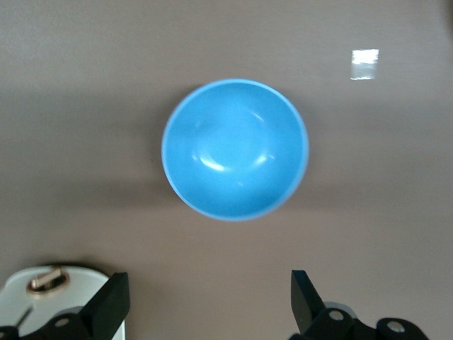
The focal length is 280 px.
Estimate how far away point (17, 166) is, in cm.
29.3
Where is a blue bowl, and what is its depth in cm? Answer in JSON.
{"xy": [235, 142], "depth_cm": 29.5}
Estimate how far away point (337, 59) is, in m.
0.287
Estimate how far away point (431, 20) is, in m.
0.283
